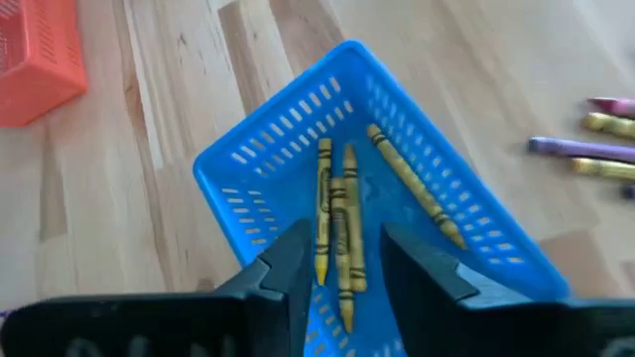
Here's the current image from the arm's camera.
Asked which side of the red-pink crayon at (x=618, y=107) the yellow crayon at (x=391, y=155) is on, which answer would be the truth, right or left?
Left.
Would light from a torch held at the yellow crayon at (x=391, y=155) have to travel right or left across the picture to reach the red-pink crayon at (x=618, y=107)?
Right.
